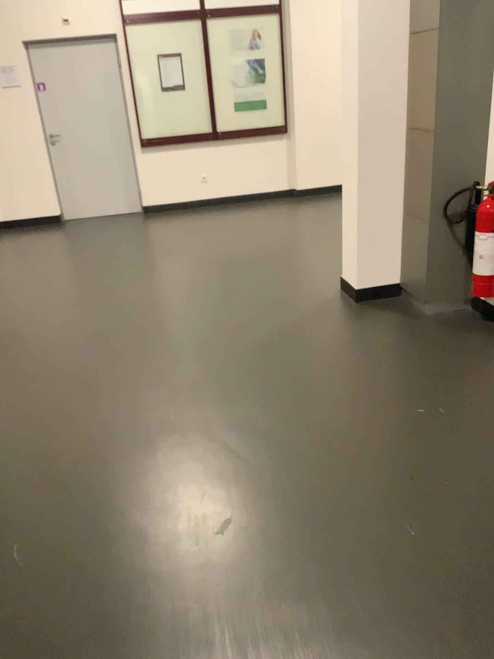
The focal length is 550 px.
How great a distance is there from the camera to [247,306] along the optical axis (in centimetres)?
374

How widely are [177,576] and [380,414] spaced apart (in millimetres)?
1176

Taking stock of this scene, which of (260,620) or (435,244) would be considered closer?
(260,620)

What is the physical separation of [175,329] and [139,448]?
1204mm

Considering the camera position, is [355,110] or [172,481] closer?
[172,481]

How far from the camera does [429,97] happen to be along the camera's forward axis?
303cm

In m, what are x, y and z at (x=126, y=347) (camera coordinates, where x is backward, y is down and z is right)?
(-3.33, 0.15, -0.72)

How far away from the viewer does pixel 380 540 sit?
1.81 m

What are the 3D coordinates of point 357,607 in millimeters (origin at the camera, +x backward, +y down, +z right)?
(-1591, 824, 323)

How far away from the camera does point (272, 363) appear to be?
2.99 metres

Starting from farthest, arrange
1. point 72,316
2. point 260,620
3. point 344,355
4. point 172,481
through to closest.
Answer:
point 72,316, point 344,355, point 172,481, point 260,620

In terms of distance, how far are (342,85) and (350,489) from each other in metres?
2.54

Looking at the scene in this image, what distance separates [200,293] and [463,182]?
1.90 m

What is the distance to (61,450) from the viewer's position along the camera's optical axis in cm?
242

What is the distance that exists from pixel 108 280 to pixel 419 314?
2.45 meters

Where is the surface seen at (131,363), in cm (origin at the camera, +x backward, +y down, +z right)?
(-314, 23, -65)

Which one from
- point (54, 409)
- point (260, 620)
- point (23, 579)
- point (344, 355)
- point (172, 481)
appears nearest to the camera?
point (260, 620)

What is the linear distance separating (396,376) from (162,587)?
5.17ft

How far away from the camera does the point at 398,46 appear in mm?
3094

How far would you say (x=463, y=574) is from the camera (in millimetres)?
1667

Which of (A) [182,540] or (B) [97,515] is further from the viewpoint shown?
(B) [97,515]

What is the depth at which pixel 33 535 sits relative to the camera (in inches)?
77.0

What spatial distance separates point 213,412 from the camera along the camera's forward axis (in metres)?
2.61
